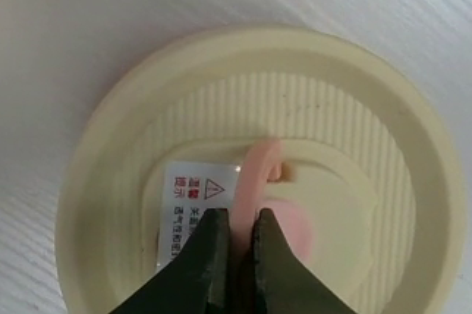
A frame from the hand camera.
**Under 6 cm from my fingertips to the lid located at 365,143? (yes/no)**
Yes

